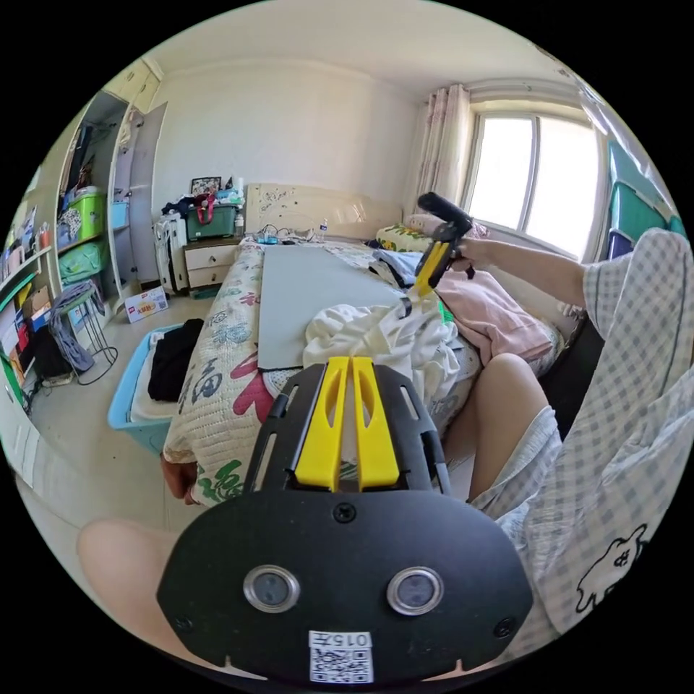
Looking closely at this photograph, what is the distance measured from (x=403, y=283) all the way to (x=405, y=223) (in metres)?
1.418

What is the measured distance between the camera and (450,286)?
1.824ft

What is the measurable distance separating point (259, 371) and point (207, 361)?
3.95 inches

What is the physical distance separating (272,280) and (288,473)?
65.5 centimetres

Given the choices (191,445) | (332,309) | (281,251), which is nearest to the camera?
(191,445)

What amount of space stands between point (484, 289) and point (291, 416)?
0.689m

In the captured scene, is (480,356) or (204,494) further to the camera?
(480,356)

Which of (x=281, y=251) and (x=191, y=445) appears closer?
(x=191, y=445)

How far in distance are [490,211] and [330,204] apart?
1662mm

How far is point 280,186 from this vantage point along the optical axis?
1556 millimetres

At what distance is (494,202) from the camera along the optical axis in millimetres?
1316

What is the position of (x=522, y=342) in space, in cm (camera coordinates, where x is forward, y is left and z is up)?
(42.0, -45.5, 3.0)

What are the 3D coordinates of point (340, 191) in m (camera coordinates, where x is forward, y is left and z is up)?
(1.811, 0.105, 1.784)

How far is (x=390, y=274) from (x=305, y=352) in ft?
2.197

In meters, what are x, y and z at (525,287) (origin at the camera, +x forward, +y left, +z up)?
(1.169, -1.368, 0.515)

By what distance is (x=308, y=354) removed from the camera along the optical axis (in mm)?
293

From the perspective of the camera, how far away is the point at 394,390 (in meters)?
0.094

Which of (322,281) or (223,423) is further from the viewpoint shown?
(322,281)

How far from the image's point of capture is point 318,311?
1.449 feet

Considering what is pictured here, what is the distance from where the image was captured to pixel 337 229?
2.015 metres

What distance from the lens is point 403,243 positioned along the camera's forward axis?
151.9cm

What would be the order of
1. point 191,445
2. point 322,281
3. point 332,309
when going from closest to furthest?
point 191,445
point 332,309
point 322,281

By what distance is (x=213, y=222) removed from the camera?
1301mm
